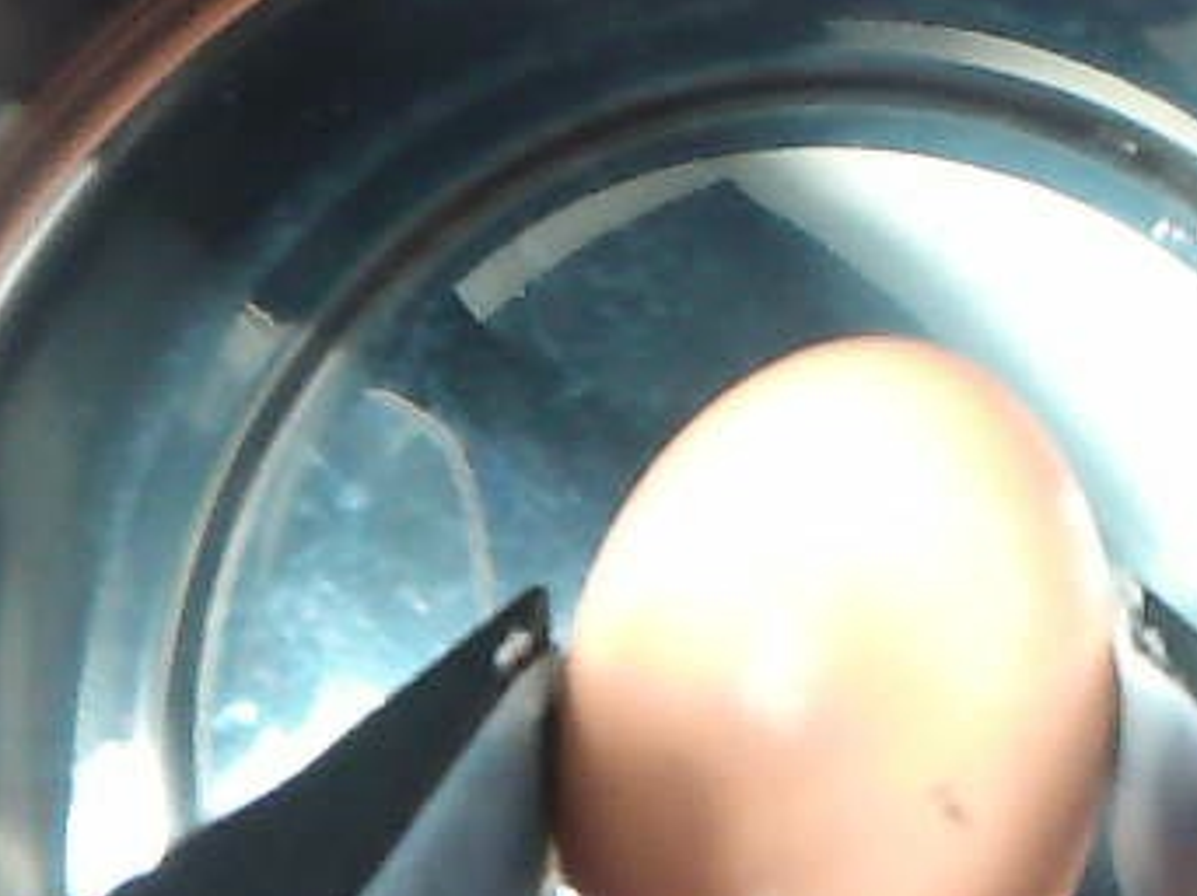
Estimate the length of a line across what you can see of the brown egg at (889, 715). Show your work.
True span ≈ 4.2 cm
Opposite edges: (561, 715), (1114, 715)
Apparent span = 1114 - 561 = 553 px
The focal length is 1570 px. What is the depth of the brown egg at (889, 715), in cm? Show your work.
Depth = focal length × true span / apparent span = 1570 × 4.2 / 553 = 11.9 cm
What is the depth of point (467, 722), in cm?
10.8
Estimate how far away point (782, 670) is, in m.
0.112
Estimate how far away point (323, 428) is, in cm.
18.0
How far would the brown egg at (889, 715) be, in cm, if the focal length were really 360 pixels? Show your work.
Depth = focal length × true span / apparent span = 360 × 4.2 / 553 = 2.7 cm
